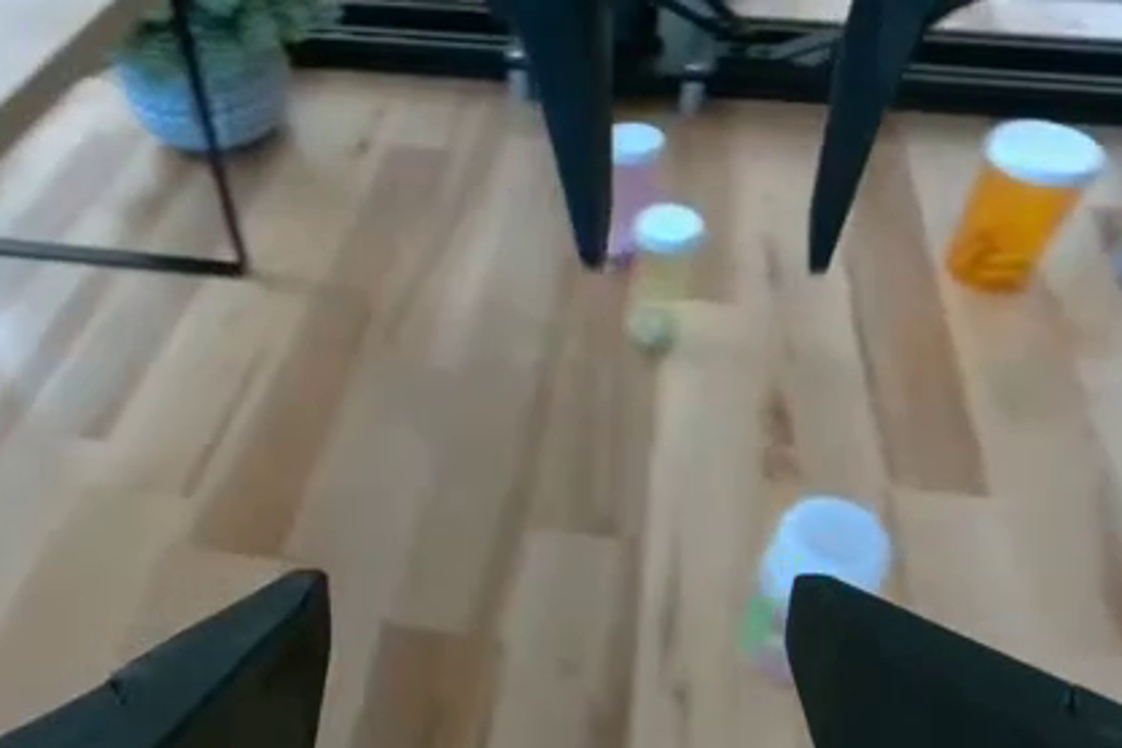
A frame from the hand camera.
Find the true width of the orange bottle near 1045,160. [inches]

1.6

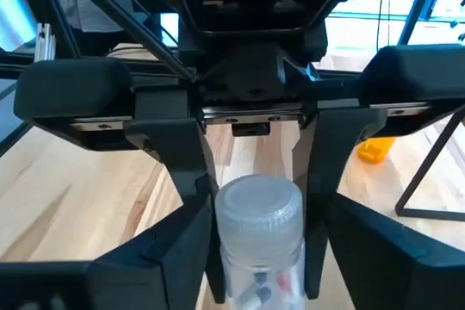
Find the true width of the white cap. [inches]

1.2

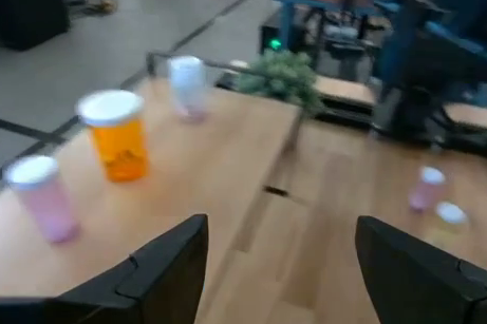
Find the true width of the pink bottle near 31,174. [inches]

1.1

